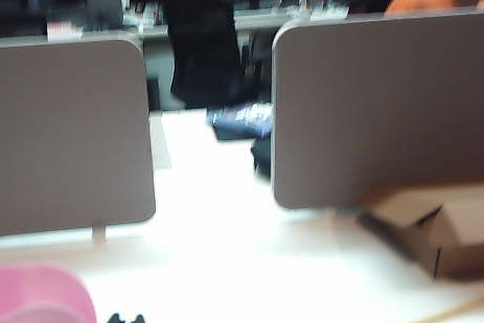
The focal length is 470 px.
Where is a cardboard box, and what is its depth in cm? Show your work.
Position in the image: (447, 225)
Opposite edges: (430, 186), (435, 276)
Apparent size = √((435 - 430)² + (276 - 186)²) = 90 px
Real size ≈ 13.0 cm
Depth = focal length · real size / apparent size = 470 · 13.0 / 90 = 67.9 cm
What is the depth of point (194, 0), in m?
2.75
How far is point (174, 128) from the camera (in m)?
1.37
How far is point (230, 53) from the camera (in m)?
2.82
